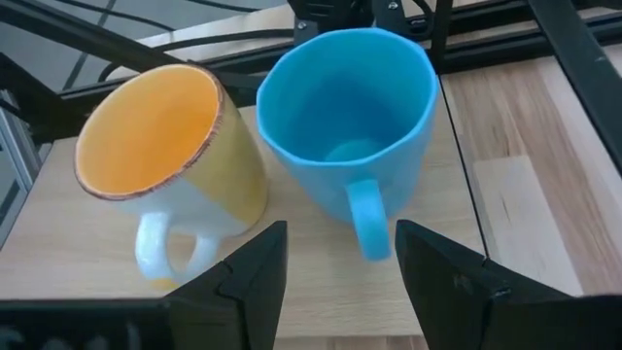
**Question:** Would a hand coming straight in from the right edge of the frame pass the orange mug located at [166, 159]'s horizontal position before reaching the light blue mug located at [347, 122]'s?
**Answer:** no

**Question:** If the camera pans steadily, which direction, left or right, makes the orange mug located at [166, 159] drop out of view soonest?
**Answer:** right

